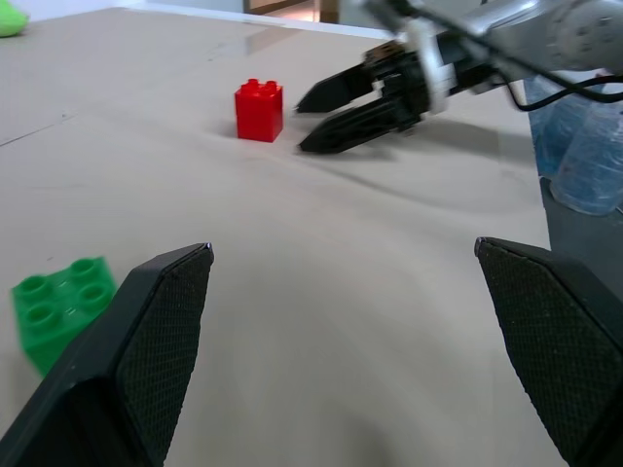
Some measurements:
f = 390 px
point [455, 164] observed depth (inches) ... 11.6
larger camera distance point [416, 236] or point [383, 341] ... point [416, 236]
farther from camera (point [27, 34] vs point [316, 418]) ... point [27, 34]
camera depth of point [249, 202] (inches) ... 9.7
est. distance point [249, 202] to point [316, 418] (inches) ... 5.7
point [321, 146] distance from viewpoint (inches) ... 11.6
